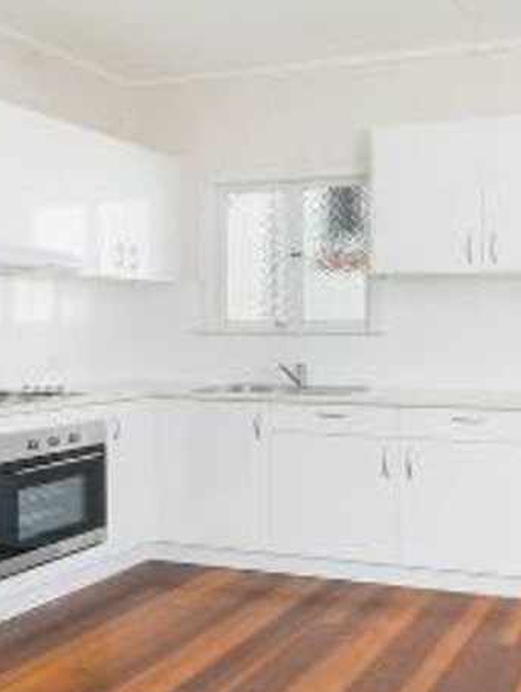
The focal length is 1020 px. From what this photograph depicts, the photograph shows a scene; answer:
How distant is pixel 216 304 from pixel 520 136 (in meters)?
1.98

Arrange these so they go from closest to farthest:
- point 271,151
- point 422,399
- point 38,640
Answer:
point 38,640, point 422,399, point 271,151

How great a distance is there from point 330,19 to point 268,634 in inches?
110

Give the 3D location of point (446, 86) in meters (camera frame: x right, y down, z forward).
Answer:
(0.97, -1.36, 5.31)

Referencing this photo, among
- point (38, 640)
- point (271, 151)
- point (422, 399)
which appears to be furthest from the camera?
point (271, 151)

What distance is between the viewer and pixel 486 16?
4.71 metres

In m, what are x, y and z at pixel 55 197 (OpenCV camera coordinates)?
(-0.96, -0.69, 4.78)

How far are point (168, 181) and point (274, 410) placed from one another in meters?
1.58

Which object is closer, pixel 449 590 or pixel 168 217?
pixel 449 590

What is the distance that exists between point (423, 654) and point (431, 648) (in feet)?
0.26

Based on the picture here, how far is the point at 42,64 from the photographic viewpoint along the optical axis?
5.30 metres

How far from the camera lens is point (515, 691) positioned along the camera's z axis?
3455mm

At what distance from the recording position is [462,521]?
4622 mm

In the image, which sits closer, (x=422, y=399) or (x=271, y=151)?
(x=422, y=399)

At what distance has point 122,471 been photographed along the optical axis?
493 cm

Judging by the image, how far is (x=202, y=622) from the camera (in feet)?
14.0

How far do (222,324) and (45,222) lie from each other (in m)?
1.46

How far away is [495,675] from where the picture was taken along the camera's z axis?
11.8 feet

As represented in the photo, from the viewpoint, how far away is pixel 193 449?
17.0 ft

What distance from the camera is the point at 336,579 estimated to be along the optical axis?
4.90 m

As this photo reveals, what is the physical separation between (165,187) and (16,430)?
6.69 ft

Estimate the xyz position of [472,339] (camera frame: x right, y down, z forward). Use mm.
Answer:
(1091, -32, 5240)

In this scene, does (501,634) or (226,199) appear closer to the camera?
(501,634)
